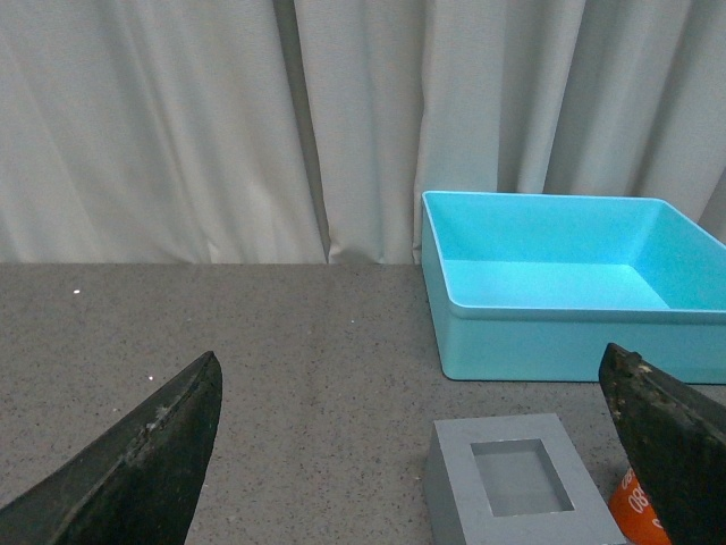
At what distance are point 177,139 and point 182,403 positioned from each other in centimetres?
51.3

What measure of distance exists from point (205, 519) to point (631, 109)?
621 mm

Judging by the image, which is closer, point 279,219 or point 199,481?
point 199,481

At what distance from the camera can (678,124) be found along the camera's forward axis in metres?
0.561

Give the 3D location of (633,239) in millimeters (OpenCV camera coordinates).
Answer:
(377, -56, 625)

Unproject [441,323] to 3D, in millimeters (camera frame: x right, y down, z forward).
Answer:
(80, 44, 458)

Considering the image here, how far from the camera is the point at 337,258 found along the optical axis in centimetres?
61.4

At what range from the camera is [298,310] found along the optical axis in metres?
0.542

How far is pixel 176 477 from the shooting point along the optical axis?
79mm

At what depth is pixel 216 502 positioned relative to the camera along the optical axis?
1.122ft

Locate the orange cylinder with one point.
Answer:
[632,504]

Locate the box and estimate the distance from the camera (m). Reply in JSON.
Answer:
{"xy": [545, 342], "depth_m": 0.407}

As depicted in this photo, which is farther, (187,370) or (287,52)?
(287,52)

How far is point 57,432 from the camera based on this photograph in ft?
1.281

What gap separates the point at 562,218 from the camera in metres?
0.603

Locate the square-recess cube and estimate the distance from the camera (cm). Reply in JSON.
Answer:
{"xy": [516, 478], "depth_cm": 29.3}

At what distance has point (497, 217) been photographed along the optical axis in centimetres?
59.7

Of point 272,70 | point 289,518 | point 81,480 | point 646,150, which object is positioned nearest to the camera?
point 81,480

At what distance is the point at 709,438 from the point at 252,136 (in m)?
0.527
